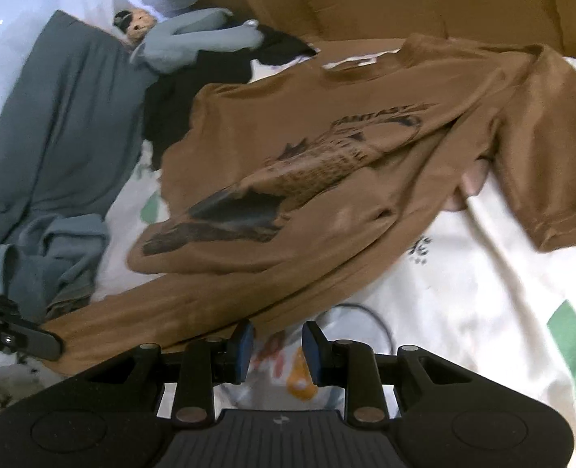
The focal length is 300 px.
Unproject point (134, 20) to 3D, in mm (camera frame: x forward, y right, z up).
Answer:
(548, -382, 552)

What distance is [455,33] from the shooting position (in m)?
0.35

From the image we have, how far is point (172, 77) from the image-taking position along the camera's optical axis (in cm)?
53.4

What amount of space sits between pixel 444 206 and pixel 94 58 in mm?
737

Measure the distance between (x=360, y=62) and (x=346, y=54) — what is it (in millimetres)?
127

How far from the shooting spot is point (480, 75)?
9.21 inches

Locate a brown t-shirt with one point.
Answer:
(327, 175)

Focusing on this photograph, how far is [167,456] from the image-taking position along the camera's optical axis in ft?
0.13

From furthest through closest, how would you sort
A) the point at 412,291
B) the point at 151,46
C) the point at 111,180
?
the point at 111,180 → the point at 151,46 → the point at 412,291

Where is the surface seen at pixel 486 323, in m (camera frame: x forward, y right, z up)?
(0.159, 0.129, -0.055)

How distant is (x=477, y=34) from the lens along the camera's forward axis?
32.2 cm

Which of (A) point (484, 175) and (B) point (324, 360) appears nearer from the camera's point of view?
(B) point (324, 360)

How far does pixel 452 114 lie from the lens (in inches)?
8.92

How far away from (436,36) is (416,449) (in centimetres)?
55.9

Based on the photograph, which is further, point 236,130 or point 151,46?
point 151,46

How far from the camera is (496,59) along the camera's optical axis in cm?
23.2

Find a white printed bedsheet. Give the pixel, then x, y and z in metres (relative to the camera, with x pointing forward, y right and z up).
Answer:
[489,305], at (0.164, 0.134, -0.045)

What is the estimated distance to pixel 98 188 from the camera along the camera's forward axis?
0.59 meters

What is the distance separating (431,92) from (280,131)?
0.641 feet
